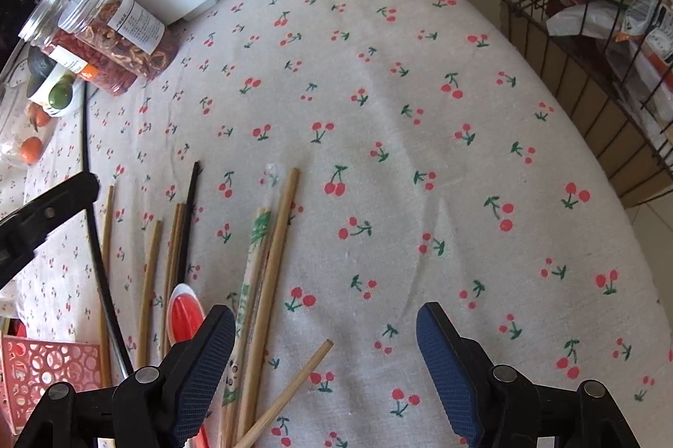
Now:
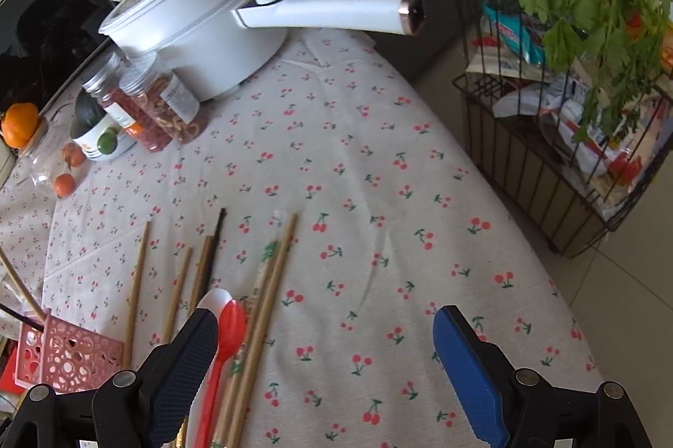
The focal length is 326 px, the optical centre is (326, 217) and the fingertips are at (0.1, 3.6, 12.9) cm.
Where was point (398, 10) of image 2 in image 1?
out of view
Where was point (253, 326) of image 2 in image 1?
[246, 340]
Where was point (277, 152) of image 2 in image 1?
[267, 77]
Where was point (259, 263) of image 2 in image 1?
[248, 245]
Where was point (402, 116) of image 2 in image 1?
[446, 22]
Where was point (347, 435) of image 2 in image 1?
out of view
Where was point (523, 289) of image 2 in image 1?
[628, 297]
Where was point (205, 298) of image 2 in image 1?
[172, 295]
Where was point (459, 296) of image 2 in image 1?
[552, 310]
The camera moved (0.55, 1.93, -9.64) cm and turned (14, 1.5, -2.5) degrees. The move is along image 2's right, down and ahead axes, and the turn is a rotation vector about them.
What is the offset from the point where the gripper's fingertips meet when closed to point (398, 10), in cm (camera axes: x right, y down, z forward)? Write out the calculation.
Same point in image 1: out of view, so can't triangulate
Estimated depth ~ 22.4 cm
Right of the camera ~ 5.9 cm
Down from the camera ~ -17.1 cm
Offset = (right, down, depth) - fingertips = (5.9, -17.1, 22.4) - (0.1, 3.6, 12.9) = (5.8, -20.7, 9.5) cm
If I closed now, would that point be between the fingertips? no
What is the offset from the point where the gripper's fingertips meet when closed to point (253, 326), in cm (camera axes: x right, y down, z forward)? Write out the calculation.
Same point in image 1: (246, 340)
Lens distortion: small
Without the rotation = (246, 340) rotated by (-14, -1.5, 2.5) degrees = (217, 439)
Shift in y = 439 - 326 = 113 px
Pixels from centre = 439 - 217 = 222 px
Depth = (focal length * move down - pixels from centre * move ahead) / shift = (326 * 1.93 - 222 * (-9.64)) / 113 = (629.18 - (-2140.08)) / 113 = 2769.26 / 113 = 24.5 cm
Right of the camera ~ -5.9 cm
Down from the camera ~ 8.7 cm
Offset = (right, down, depth) - fingertips = (-5.9, 8.7, 24.5) - (0.1, 3.6, 12.9) = (-6.0, 5.1, 11.6) cm
If I closed now, would that point be between the fingertips? no
